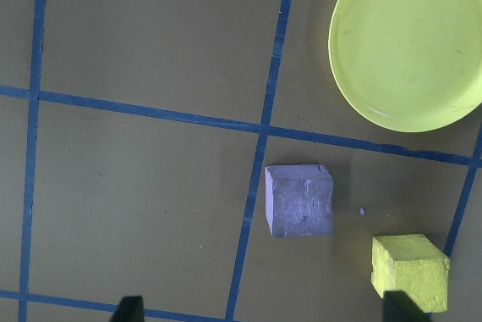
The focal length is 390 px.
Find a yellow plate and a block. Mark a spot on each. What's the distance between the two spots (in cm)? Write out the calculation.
Yellow plate: pixel (413, 33), depth ≈ 39.6 cm
Block: pixel (299, 190), depth ≈ 37.5 cm
Gap across the image ≈ 19.7 cm
Depth gap = 39.6 − 37.5 = 2.1 cm
Straight-line distance = √(gap across the image² + depth gap²) = √(19.7² + 2.1²) = 19.8 cm
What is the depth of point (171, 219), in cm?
44.2
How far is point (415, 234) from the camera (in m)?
0.449
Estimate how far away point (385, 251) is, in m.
0.416
